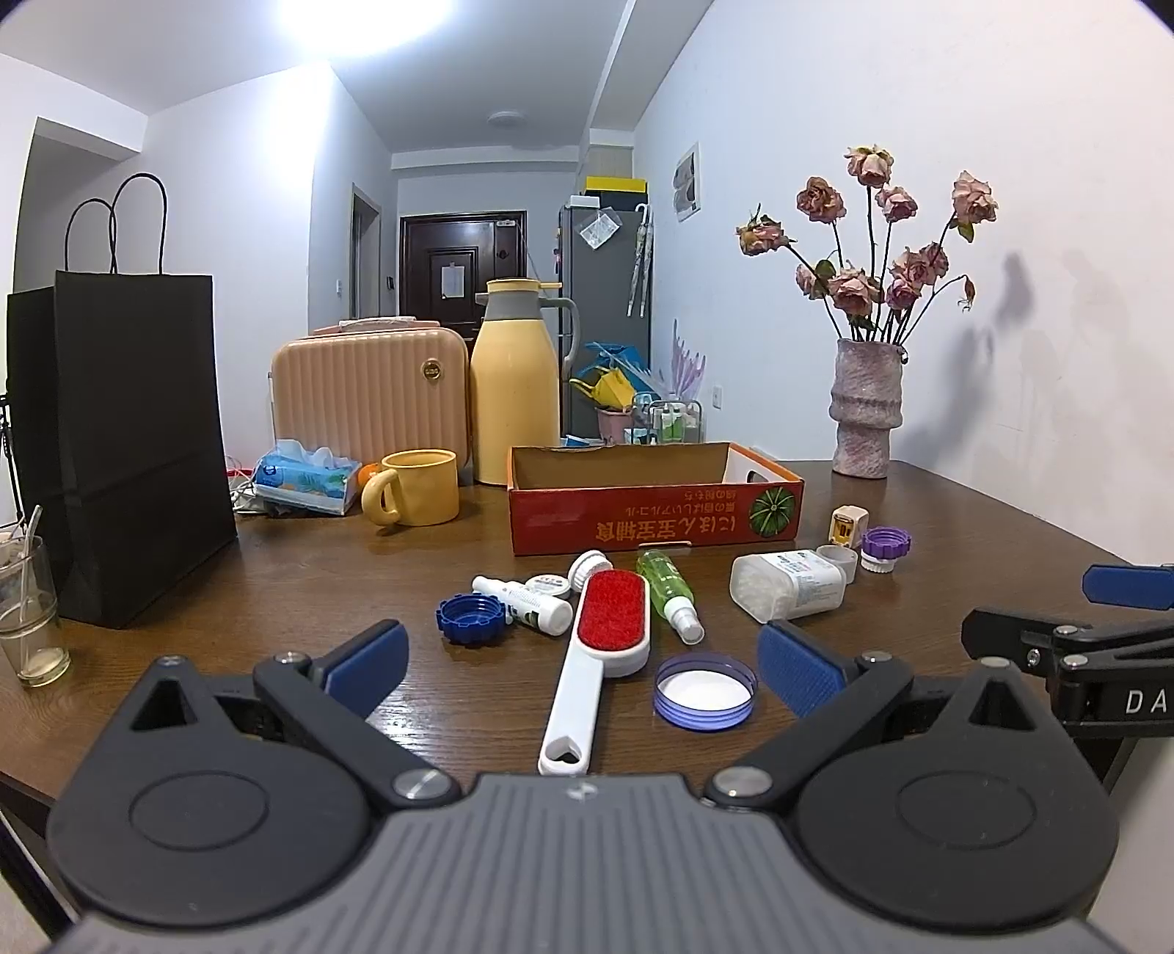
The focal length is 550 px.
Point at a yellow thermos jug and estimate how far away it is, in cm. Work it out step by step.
Pixel: (515, 376)
Endpoints: (470, 377), (559, 386)
Apparent size = sqrt((559 - 470)^2 + (386 - 377)^2) = 89 px
Actual size: about 13.7 cm
Depth = focal length * actual size / apparent size = 550 * 13.7 / 89 = 84.7 cm
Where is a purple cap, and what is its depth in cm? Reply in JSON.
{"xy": [882, 541], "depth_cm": 52.3}
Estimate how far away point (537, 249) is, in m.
4.728
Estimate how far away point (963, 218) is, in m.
0.615
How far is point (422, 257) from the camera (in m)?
4.642
